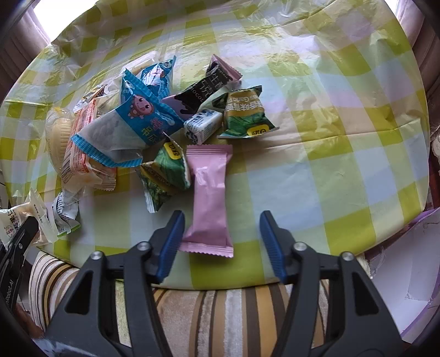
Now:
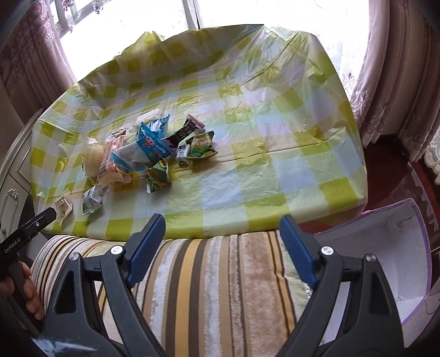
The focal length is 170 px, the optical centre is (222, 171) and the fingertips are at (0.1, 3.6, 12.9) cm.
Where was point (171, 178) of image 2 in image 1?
[191, 179]
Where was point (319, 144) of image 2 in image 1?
[392, 131]
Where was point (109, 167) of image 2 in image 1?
[75, 164]
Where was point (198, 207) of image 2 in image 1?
[250, 235]
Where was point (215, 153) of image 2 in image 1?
[273, 130]
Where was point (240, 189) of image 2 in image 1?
[318, 200]
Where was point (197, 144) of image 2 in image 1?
[237, 109]
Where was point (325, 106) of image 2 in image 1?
[400, 85]
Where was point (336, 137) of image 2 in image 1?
[409, 128]
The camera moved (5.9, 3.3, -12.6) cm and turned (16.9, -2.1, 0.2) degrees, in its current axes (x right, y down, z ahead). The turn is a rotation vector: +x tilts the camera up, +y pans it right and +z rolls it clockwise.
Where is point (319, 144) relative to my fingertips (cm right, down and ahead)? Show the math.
In image 1: (392, 131)
Lens distortion: too large to triangulate
Estimated depth ≈ 25.7 cm
Right of the camera ≈ 16.9 cm
Down from the camera ≈ -4.6 cm
Offset = (right, down, depth) − fingertips = (16.9, -4.6, 25.7) − (0.1, 3.6, 12.9) = (16.8, -8.2, 12.8) cm
Between the fingers? no
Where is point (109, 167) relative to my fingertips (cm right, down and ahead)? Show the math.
In image 1: (75, 164)
Lens distortion: large, but it mostly cancels out here
With the camera's turn undone = (75, 164) rotated by (-16.9, 2.1, -0.2) degrees = (81, 215)
Shift in y = 215 − 167 = 48 px
Pixels from centre = 215 − 171 = 44 px
Depth = (focal length × move down − pixels from centre × move ahead) ÷ shift = (170 × 3.3 − 44 × (-12.6)) ÷ 48 = (561 − (-554.4)) ÷ 48 = 1115.4 ÷ 48 = 23.2 cm
Right of the camera ≈ -18.4 cm
Down from the camera ≈ -0.5 cm
Offset = (right, down, depth) − fingertips = (-18.4, -0.5, 23.2) − (0.1, 3.6, 12.9) = (-18.5, -4.1, 10.3) cm
Between the fingers? no
